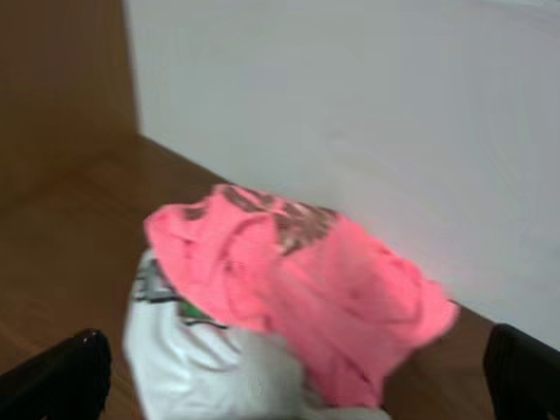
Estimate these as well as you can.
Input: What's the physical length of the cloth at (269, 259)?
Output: ~31.0 centimetres.
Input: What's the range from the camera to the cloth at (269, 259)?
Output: ~46.7 centimetres.
